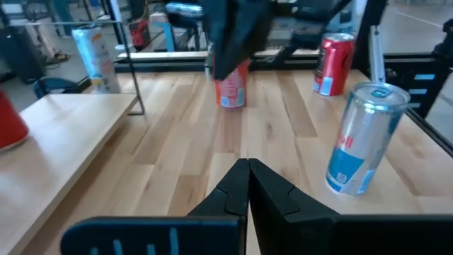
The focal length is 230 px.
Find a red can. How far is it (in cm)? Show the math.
Pixel: (338, 42)
Edge pixels: (327, 95), (340, 33)
Apparent span = sqrt((340 - 327)^2 + (95 - 33)^2) = 63 px
True span: about 12.4 cm
Depth = focal length * true span / apparent span = 230 * 12.4 / 63 = 45.3 cm
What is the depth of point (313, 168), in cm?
33.4
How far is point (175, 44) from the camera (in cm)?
173.9
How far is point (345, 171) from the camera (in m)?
0.275
